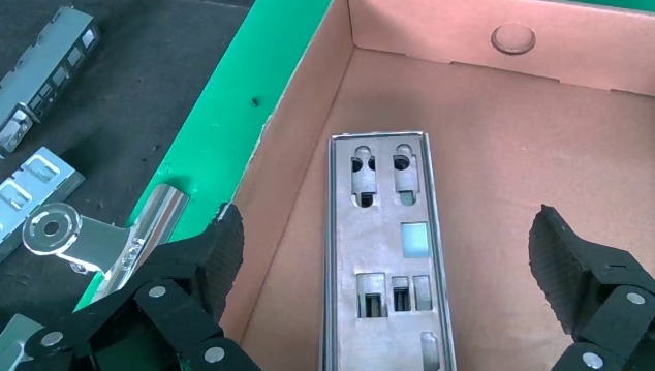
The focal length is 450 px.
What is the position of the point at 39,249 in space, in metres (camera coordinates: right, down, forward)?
(-0.139, 0.031, 0.229)

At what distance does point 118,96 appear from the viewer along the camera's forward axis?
1.265 ft

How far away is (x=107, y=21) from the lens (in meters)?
0.430

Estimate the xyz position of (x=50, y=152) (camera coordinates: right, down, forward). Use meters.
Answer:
(-0.200, -0.024, 0.342)

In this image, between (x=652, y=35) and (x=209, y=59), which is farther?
(x=209, y=59)

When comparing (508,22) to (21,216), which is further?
(21,216)

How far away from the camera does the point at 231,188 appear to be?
0.800ft

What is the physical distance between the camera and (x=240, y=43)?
0.291 m

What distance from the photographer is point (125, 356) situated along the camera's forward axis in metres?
0.104

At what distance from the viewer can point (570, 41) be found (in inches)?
8.71

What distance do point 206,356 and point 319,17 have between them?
249 mm

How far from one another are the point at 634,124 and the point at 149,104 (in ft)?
1.131

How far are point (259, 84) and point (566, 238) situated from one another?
0.646ft

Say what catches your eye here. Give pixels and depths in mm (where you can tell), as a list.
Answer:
- box (547,44): 228 mm
- plate (391,272)

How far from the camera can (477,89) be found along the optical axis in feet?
0.819

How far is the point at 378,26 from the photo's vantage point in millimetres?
255

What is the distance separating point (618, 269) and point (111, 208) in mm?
323

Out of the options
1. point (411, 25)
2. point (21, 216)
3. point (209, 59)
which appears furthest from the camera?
point (209, 59)
